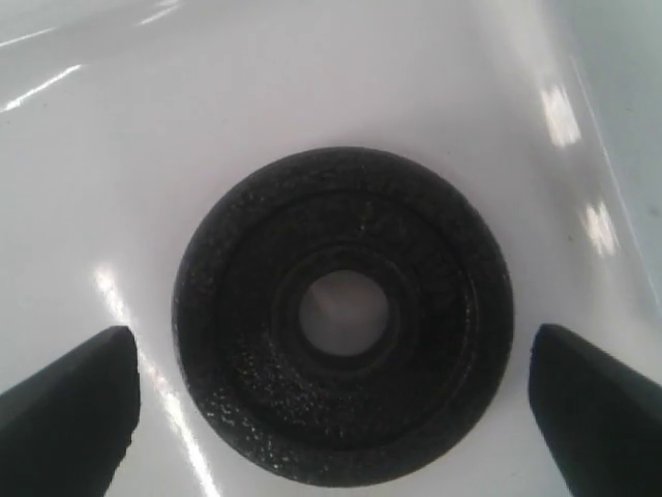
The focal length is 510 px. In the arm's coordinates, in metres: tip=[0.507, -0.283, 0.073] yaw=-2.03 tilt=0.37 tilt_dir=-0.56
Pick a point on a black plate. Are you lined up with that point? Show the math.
Black plate: pixel (343, 316)
Where the gripper would land: (330, 335)
Gap right in the image ≈ 0.004 m
Gap up in the image ≈ 0.005 m
Image right, in the arm's axes = (cos(yaw), sin(yaw)) = (cos(-2.03), sin(-2.03)) = (-0.443, -0.896)
Image up, in the arm's axes = (-sin(yaw), cos(yaw)) = (0.896, -0.443)
Move = gap right * image right + gap up * image up = 0.004 * (-0.443, -0.896) + 0.005 * (0.896, -0.443) = (0.003, -0.006) m
Target = tip + move = (0.507, -0.283) + (0.003, -0.006) = (0.510, -0.289) m
Distance to move = sqrt(0.003^2 + (-0.006)^2) = 0.007 m
Lined up (within 0.02 m)? 0.007 < 0.02, so yes
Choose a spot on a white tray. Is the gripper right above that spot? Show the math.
White tray: pixel (207, 124)
Where the gripper would land: (330, 335)
Gap right in the image ≈ -0.038 m
Gap up in the image ≈ 0.064 m
Image right, in the arm's axes = (cos(yaw), sin(yaw)) = (cos(-2.03), sin(-2.03)) = (-0.443, -0.896)
Image up, in the arm's axes = (-sin(yaw), cos(yaw)) = (0.896, -0.443)
Move = gap right * image right + gap up * image up = -0.038 * (-0.443, -0.896) + 0.064 * (0.896, -0.443) = (0.074, 0.006) m
Target = tip + move = (0.507, -0.283) + (0.074, 0.006) = (0.581, -0.277) m
Distance to move = sqrt(0.074^2 + 0.006^2) = 0.074 m
Lined up (within 0.02 m)? 0.074 >= 0.02, so no
